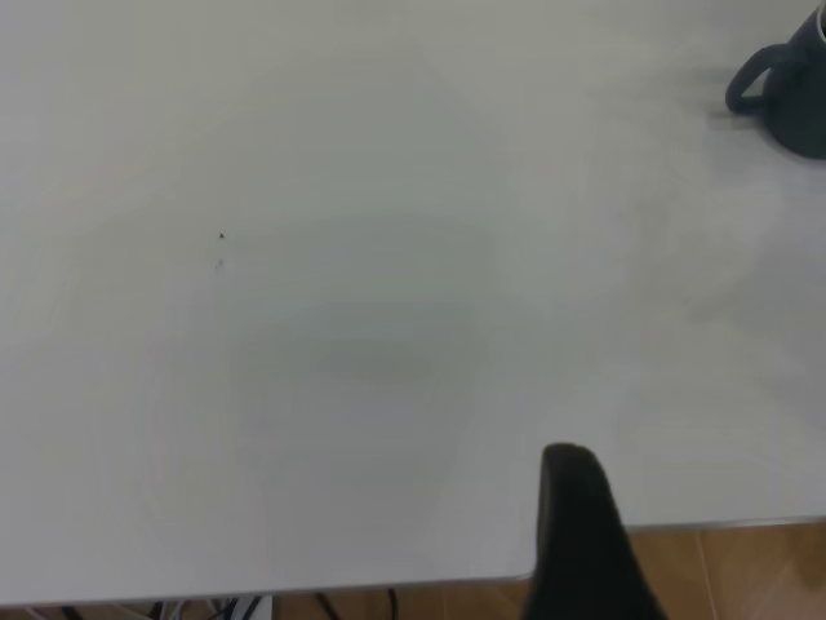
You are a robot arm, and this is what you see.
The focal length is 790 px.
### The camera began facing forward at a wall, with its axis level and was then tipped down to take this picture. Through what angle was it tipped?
About 63°.

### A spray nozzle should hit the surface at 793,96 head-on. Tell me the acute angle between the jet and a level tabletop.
About 2°.

